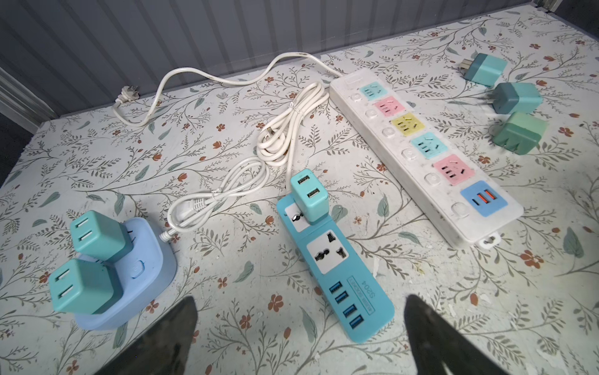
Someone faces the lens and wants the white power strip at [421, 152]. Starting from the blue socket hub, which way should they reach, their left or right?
left
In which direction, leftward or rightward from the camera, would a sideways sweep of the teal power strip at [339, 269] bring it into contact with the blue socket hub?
leftward
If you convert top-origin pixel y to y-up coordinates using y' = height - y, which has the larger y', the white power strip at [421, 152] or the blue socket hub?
the white power strip
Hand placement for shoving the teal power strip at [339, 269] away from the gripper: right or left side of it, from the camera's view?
left
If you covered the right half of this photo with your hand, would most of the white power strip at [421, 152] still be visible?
no
